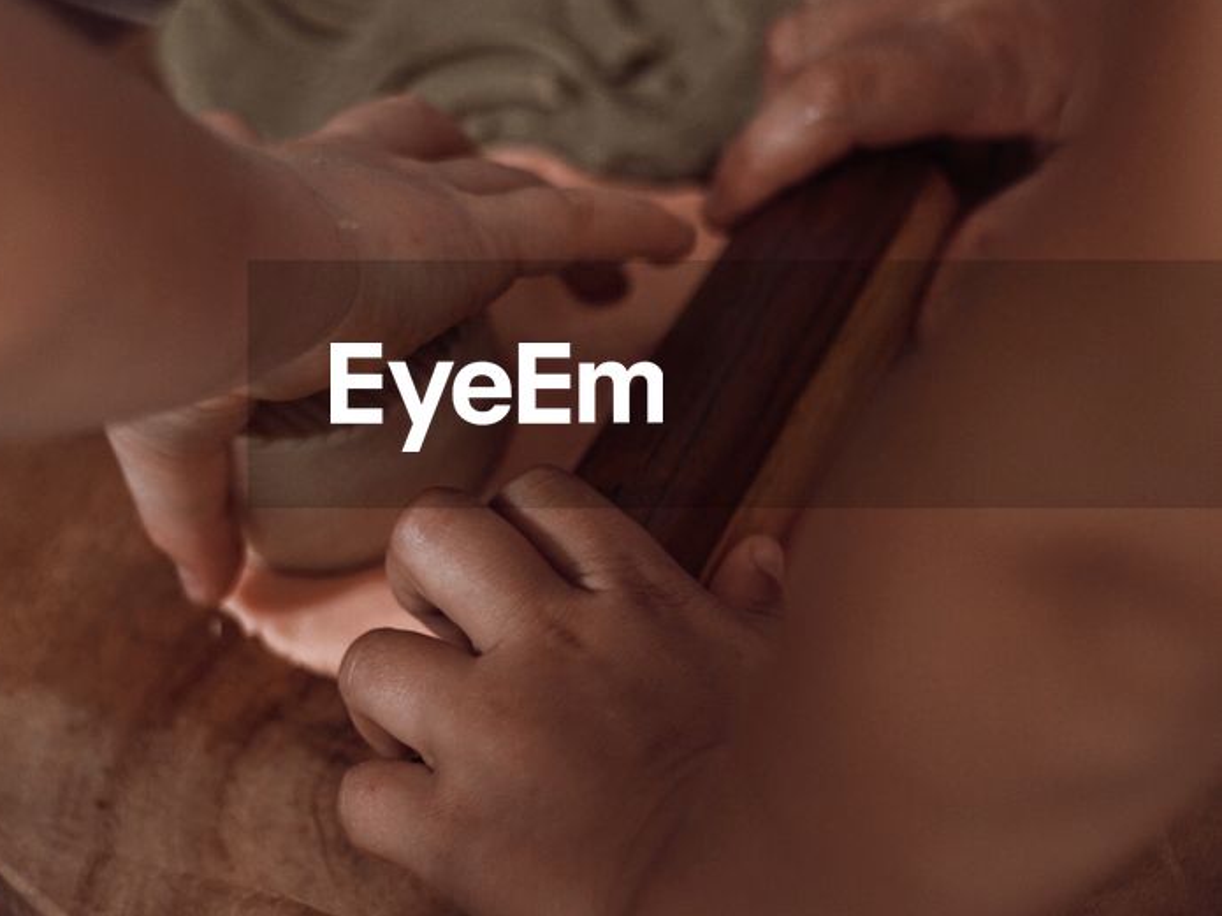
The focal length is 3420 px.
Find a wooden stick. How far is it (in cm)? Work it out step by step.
Location: (779, 357)
Edges: (653, 533), (918, 155)
Size in the image = √((918 − 653)² + (533 − 155)²) = 462 px
Real size ≈ 7.3 cm
Distance from the camera = focal length × real size / size in the image = 3420 × 7.3 / 462 = 54.0 cm
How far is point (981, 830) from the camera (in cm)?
41.6
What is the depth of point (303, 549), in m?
0.522
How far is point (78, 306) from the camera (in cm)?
40.9
